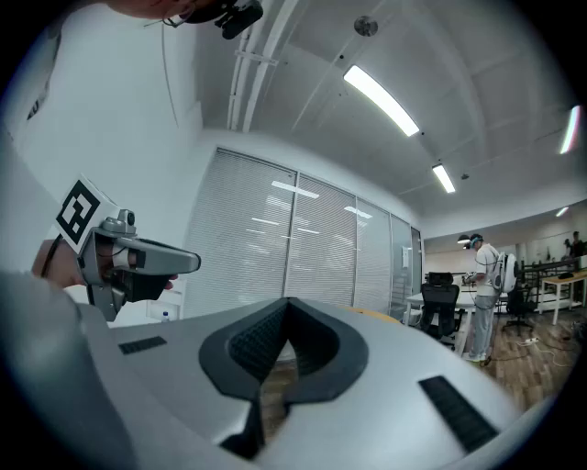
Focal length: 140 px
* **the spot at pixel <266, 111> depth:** 1799 mm
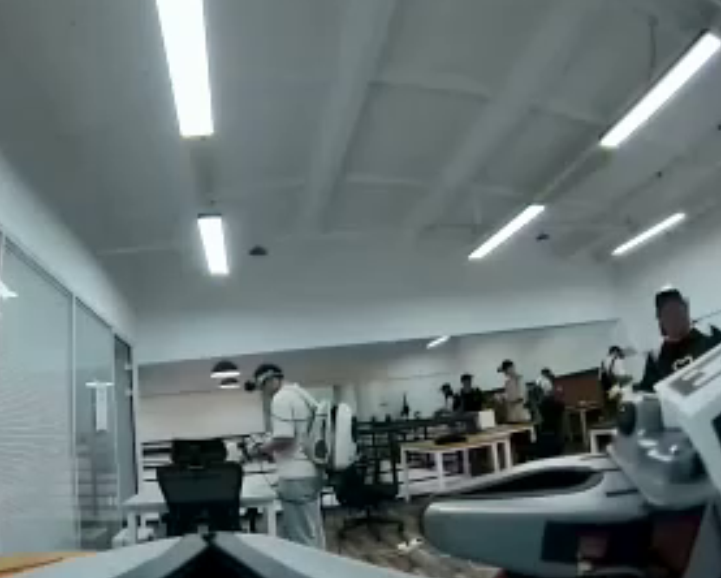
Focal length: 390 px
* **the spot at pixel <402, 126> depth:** 3946 mm
